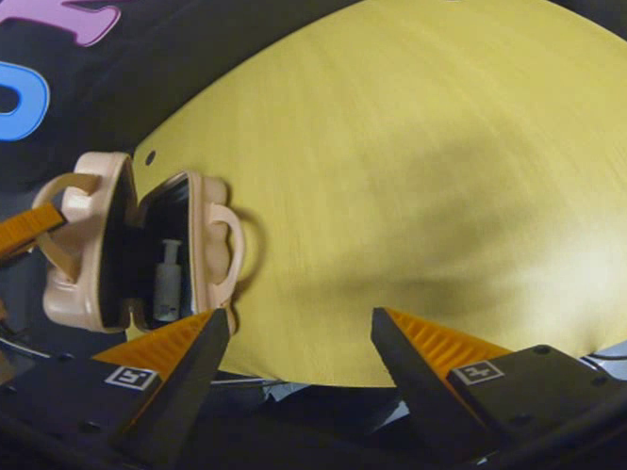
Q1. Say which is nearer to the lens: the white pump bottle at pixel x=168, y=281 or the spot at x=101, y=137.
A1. white pump bottle at pixel x=168, y=281

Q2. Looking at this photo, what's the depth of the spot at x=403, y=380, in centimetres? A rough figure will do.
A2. 10

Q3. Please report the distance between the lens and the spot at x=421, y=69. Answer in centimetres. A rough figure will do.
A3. 27

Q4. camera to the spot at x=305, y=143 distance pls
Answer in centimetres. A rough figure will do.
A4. 36

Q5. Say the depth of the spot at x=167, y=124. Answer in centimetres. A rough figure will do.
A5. 63

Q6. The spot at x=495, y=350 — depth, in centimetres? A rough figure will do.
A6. 9

